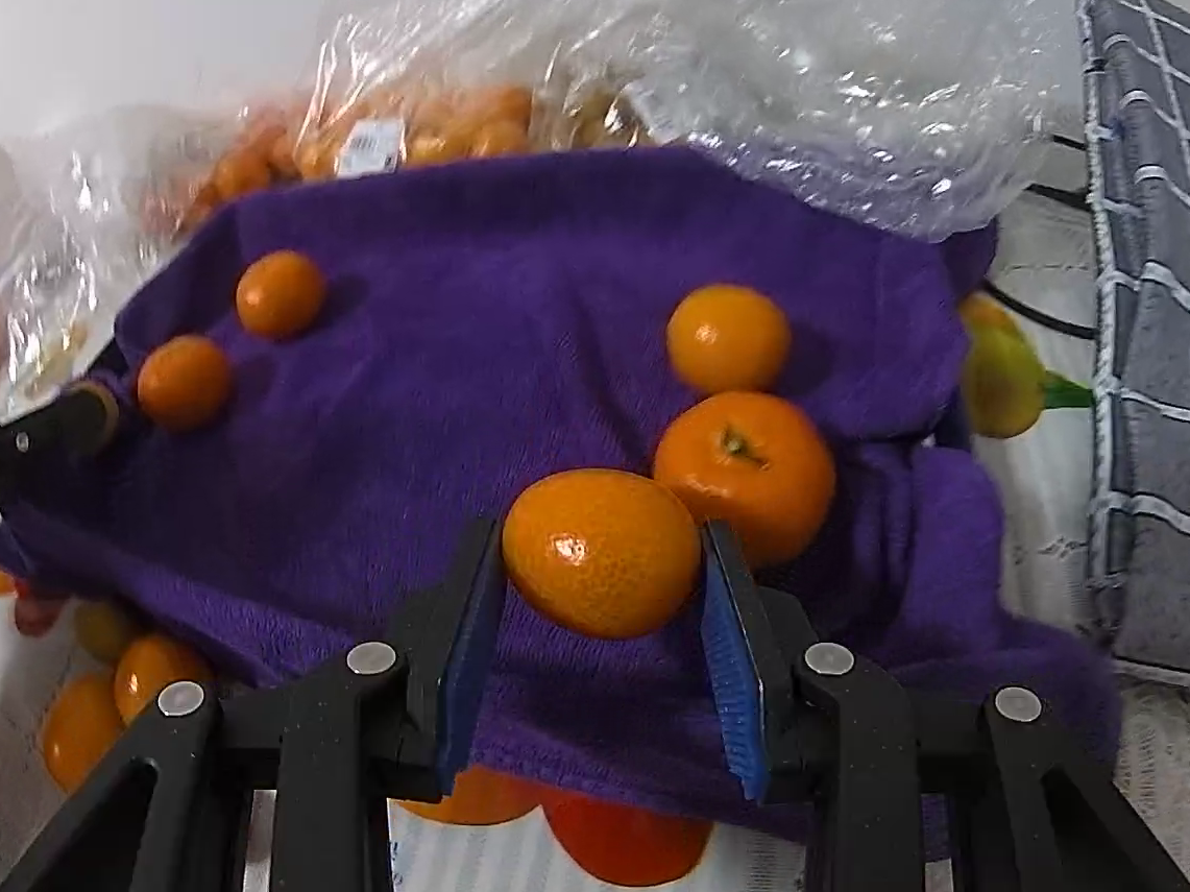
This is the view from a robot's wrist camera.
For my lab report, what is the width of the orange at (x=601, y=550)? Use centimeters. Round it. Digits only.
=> 3
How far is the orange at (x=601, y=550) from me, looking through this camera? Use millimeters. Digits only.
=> 102
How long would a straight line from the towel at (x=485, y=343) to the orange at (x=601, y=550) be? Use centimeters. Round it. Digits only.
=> 14
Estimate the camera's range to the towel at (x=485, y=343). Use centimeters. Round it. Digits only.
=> 23
